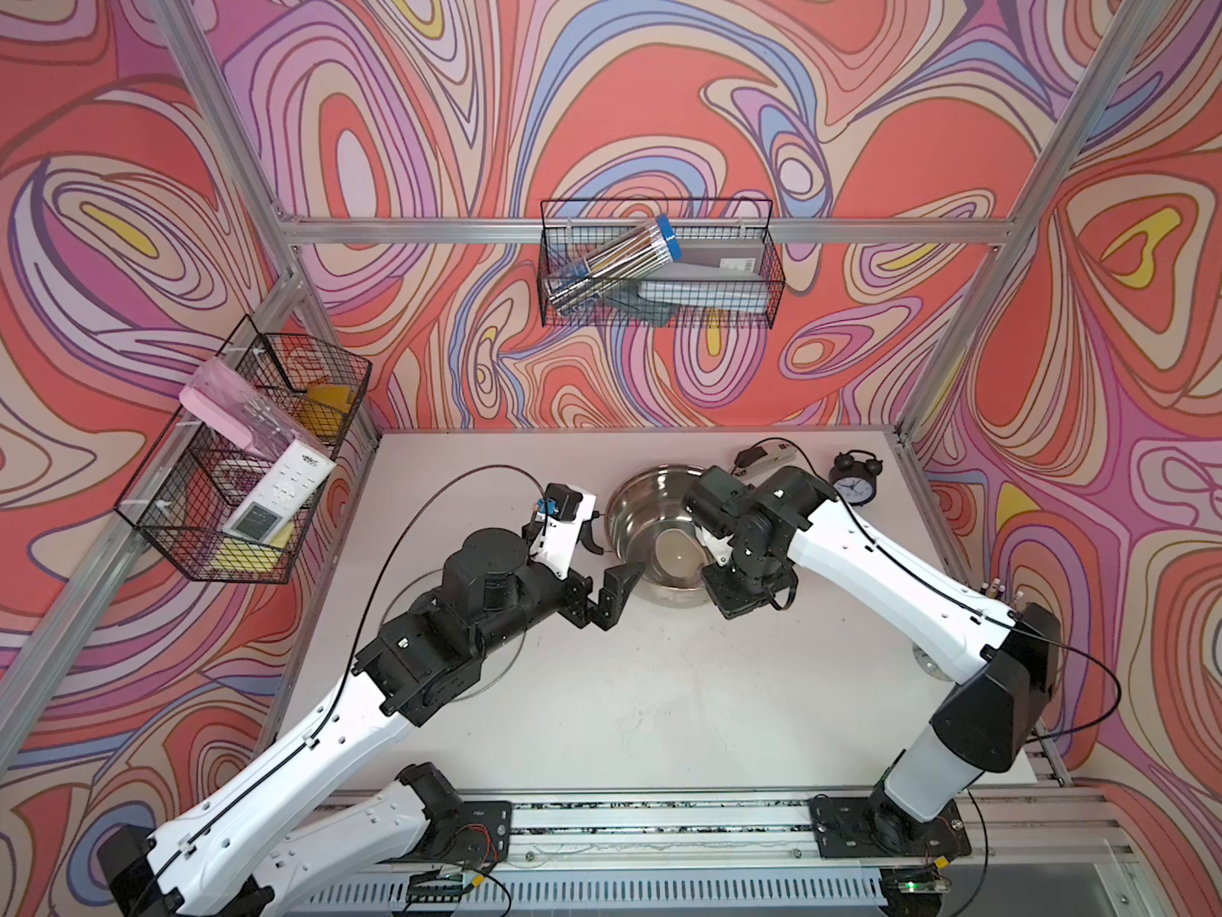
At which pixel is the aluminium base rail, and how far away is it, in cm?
(1023, 851), 122.7 cm
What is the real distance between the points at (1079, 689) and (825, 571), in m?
0.59
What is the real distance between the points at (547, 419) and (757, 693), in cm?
70.4
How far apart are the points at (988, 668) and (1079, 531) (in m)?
0.54
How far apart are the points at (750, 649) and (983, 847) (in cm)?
37.1
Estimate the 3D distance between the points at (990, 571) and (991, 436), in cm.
24.1
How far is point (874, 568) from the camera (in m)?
0.49
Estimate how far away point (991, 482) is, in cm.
100.0
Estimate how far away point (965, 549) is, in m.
1.08
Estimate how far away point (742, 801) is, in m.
0.78
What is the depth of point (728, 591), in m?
0.68
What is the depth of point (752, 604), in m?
0.68
